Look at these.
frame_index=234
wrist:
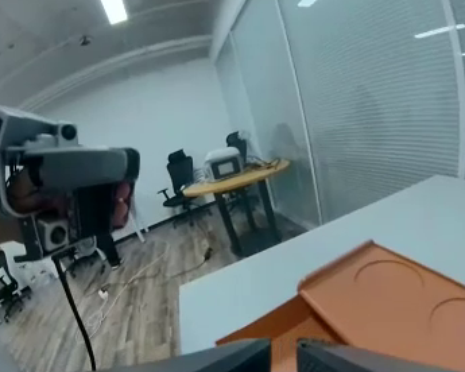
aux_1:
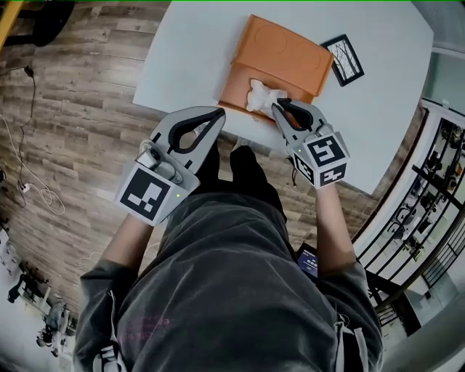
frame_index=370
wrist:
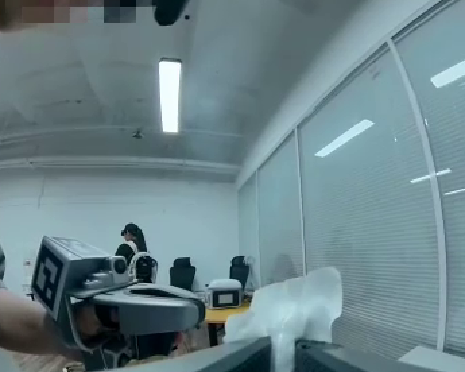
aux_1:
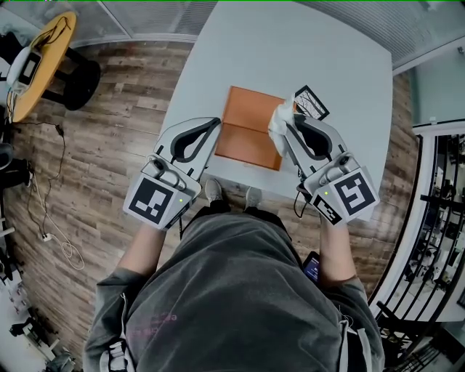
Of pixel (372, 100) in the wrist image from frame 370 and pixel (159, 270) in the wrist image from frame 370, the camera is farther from pixel (159, 270) in the wrist image from frame 370.
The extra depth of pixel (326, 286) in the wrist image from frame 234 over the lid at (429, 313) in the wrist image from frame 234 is 3.7 inches.
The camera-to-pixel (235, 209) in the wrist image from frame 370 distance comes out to 149.4 inches.
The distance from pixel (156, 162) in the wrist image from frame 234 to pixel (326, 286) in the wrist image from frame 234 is 141.9 inches.
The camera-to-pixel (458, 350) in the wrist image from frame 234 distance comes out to 2.4 inches.
